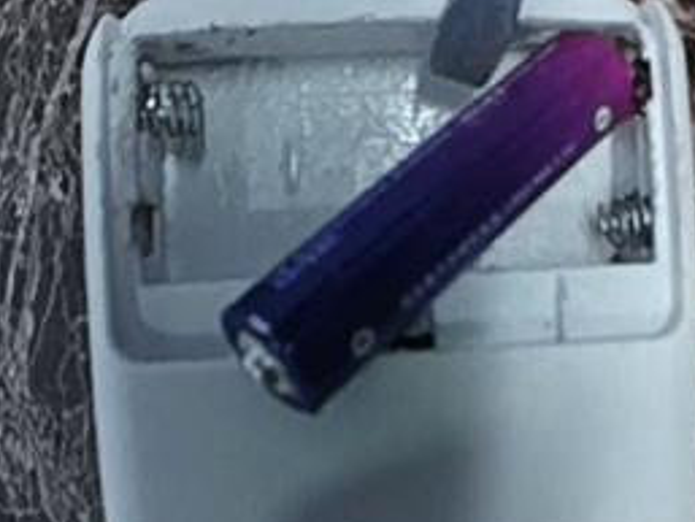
Operator: depth of the point at [28, 382]
Robot: Measured from the camera, the point at [28, 382] is 12.3 centimetres away.
Operator: Ranking the point at [350, 428] and the point at [47, 453] by distance from the camera, which comes out farther?
Robot: When the point at [350, 428] and the point at [47, 453] are compared by camera distance, the farther is the point at [47, 453].
Operator: Please report the distance between the lens and the point at [601, 263].
Robot: Looking through the camera, the point at [601, 263] is about 8.0 centimetres away.
Operator: From where this photo was taken, how far away is the point at [152, 509]?
Robot: The point at [152, 509] appears at a camera distance of 7.5 centimetres.
Operator: The point at [333, 247] closer than 10 centimetres to the lens?
Robot: Yes
